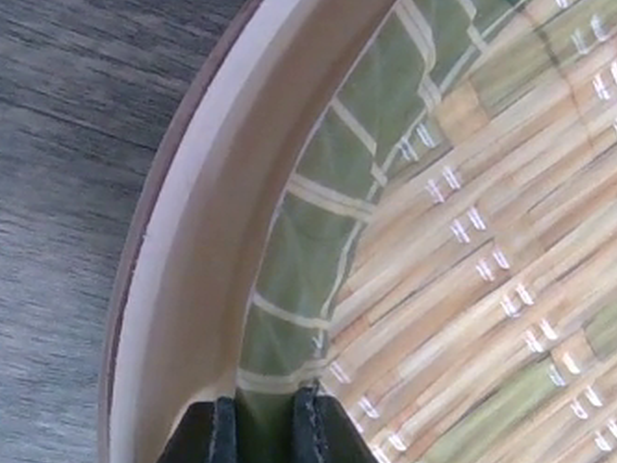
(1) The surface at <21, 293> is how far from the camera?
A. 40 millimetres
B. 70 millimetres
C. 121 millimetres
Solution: C
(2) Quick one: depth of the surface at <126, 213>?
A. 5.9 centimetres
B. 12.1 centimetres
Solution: B
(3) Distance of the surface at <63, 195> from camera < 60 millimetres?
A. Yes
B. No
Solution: B
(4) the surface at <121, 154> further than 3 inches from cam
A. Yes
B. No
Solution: A
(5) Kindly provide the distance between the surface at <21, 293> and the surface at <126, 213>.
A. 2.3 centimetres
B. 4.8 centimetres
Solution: A
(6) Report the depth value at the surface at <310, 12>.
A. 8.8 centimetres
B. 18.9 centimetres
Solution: A
